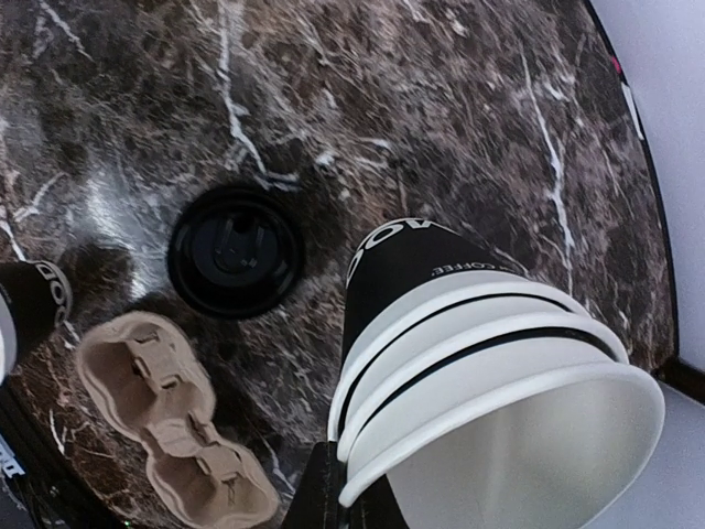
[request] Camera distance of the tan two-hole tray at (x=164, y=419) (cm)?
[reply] 25.4 centimetres
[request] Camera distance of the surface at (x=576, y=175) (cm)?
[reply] 30.0 centimetres
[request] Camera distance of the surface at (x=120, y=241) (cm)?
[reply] 26.6 centimetres
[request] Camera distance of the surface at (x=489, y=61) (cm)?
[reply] 27.4 centimetres
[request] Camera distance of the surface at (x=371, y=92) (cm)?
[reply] 27.0 centimetres
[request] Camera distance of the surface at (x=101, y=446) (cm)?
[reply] 29.3 centimetres
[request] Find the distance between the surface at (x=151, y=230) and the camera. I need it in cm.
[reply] 26.8 centimetres
